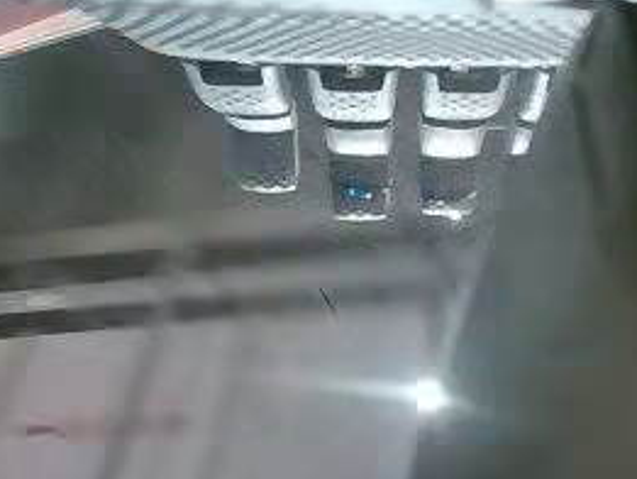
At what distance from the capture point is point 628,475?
59mm

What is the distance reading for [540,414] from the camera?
0.06 m

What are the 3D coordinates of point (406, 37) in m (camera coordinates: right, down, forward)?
(0.009, -0.020, 0.074)

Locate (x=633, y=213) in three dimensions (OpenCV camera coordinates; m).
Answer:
(0.024, -0.002, 0.054)

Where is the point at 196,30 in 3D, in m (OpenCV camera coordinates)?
(-0.012, -0.021, 0.081)

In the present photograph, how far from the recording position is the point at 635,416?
5.7 cm

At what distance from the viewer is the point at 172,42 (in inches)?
3.44

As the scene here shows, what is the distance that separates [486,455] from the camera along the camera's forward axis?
6.5 cm

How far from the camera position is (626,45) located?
0.190ft

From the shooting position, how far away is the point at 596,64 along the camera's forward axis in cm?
6.1

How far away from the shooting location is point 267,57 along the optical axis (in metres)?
0.10

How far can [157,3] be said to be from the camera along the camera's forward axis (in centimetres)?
7.2
